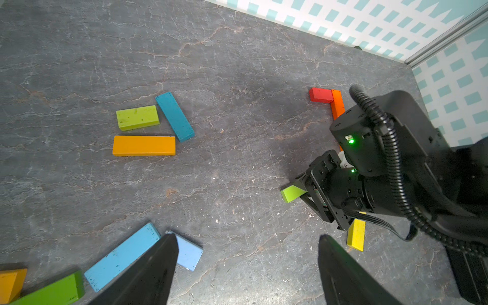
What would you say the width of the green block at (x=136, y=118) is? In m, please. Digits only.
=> 0.033
